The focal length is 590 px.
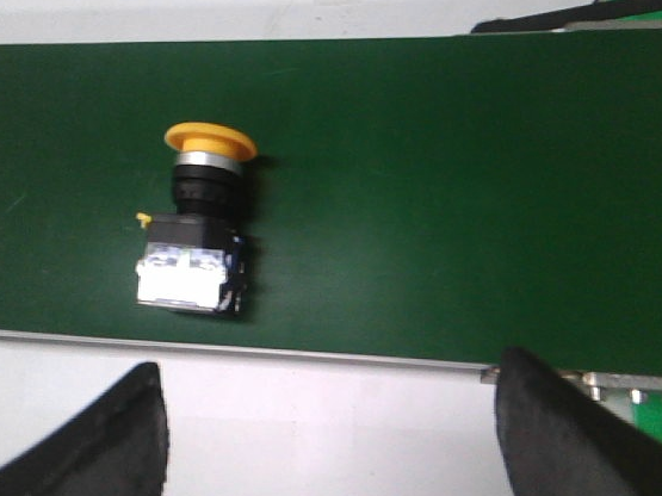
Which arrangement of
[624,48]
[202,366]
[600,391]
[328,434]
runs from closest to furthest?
[600,391]
[624,48]
[328,434]
[202,366]

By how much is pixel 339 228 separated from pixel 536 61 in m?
0.118

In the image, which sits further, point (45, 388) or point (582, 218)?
point (45, 388)

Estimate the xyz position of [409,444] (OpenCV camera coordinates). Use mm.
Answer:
(40, 99, 299)

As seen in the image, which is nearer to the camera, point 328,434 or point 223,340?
point 223,340

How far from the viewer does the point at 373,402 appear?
0.307m

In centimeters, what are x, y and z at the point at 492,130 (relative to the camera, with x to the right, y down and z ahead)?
(7.2, -5.2, 26.3)

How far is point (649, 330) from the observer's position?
0.232 m

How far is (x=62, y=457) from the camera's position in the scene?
80 mm

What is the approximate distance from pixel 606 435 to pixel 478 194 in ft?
0.601

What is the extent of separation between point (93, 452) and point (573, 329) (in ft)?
0.658

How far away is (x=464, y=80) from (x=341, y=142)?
6.3cm

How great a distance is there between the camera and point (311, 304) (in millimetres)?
254

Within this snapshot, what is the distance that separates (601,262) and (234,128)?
0.569ft

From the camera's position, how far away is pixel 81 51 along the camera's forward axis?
11.96 inches

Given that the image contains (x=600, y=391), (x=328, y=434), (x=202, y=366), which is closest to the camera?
(x=600, y=391)

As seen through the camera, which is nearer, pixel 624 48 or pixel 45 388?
pixel 624 48

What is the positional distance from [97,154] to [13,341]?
0.135 m

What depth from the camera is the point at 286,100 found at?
28.1cm

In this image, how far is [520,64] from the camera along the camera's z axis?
0.269 m

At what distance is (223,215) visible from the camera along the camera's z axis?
25.4 cm

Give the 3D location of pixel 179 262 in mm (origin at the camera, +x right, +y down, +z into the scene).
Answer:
(-63, 6, 244)

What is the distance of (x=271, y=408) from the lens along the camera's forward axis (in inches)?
12.38
